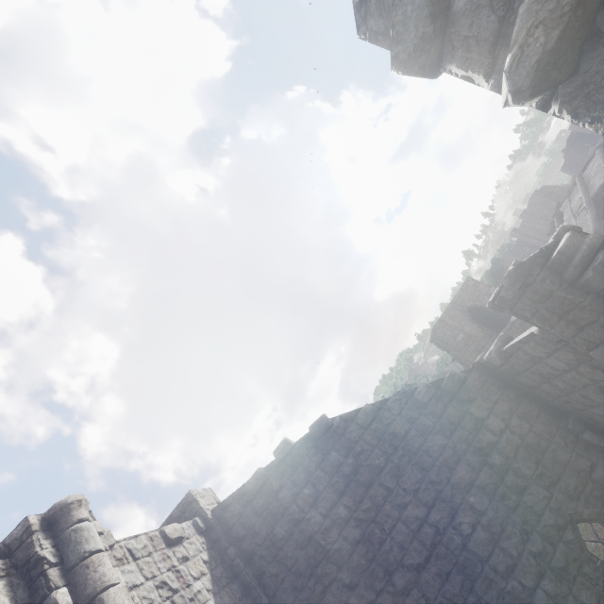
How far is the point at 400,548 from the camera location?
298 inches

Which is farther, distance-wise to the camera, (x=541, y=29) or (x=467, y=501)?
(x=467, y=501)

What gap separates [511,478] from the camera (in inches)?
304

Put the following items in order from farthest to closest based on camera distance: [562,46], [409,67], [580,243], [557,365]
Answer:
[557,365] → [580,243] → [409,67] → [562,46]

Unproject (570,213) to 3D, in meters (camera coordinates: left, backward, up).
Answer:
(-23.31, -26.22, 7.66)

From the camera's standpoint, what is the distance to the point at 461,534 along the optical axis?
24.3ft

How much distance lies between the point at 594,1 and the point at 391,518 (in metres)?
9.66

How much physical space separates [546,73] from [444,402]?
8.88m

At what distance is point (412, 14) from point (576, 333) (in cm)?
551

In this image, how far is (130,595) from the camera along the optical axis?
516 cm

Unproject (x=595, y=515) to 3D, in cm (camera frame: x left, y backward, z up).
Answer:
(-688, -709, -502)

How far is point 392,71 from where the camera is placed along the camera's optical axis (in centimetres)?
277

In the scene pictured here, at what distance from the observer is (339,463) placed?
8.84 meters

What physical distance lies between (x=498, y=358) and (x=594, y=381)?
1.93 metres

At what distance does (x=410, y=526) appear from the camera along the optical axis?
774 cm

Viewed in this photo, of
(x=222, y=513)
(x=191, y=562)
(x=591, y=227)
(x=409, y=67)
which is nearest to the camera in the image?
(x=409, y=67)

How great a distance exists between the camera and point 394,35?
255cm

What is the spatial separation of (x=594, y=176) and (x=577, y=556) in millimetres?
28094

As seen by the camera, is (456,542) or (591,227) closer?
(456,542)

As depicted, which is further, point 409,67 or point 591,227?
point 591,227

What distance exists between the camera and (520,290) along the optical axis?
5250 mm

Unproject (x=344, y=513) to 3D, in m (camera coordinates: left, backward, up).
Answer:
(-1.17, -8.22, -5.77)

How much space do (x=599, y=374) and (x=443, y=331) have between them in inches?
848
